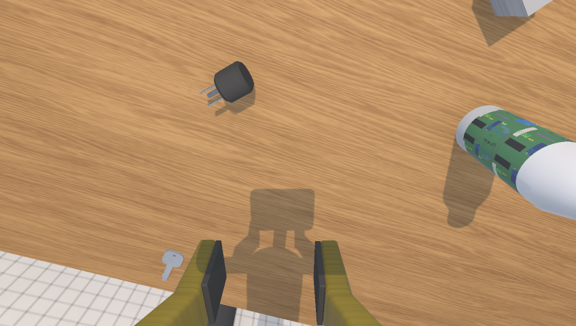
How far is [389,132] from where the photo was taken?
302 millimetres

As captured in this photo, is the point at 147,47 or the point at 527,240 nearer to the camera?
the point at 147,47

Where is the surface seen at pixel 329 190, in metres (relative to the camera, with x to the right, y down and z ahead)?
(0.048, 0.032, 0.336)

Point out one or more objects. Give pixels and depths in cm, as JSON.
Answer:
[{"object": "bottle", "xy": [523, 157], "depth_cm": 21.5}, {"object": "key", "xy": [171, 261], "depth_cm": 38.9}, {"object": "plug", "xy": [231, 83], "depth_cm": 24.4}]

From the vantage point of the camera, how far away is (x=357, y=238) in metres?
0.369

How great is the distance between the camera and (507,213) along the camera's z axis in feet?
1.138

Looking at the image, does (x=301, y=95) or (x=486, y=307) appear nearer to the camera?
(x=301, y=95)

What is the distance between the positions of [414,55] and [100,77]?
30.1 centimetres

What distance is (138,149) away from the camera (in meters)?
0.316

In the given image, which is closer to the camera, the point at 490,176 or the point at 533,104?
the point at 533,104

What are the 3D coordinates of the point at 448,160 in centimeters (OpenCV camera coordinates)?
(17.6, -0.3, 31.6)

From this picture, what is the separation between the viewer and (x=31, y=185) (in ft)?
1.116

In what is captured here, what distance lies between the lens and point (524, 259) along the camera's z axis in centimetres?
38.0

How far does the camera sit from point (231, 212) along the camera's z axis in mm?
353

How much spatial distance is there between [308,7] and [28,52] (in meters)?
0.265

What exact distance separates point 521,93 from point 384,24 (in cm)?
15.4

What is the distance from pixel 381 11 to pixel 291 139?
143mm

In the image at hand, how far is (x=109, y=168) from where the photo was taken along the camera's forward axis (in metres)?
0.328
